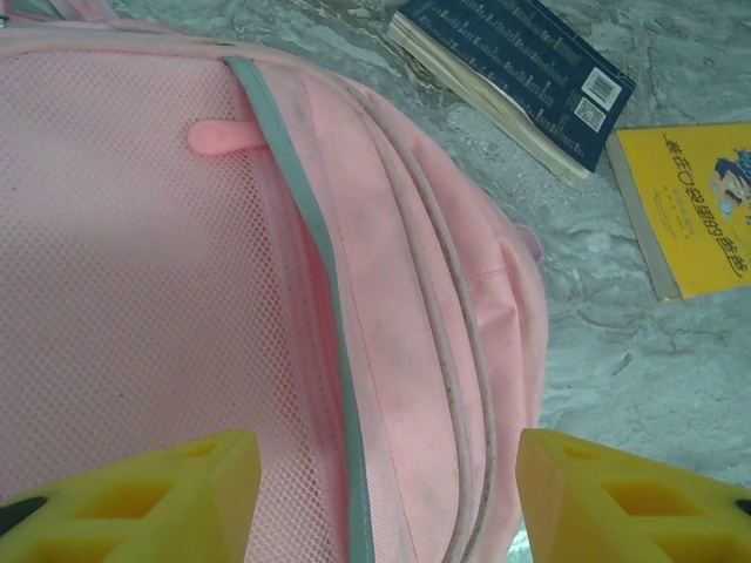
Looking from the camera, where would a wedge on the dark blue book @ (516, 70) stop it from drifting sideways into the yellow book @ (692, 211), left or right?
right
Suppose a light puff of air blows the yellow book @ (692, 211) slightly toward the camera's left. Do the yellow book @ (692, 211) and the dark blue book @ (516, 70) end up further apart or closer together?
closer together
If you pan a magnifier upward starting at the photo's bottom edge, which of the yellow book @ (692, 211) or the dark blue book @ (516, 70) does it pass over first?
the yellow book
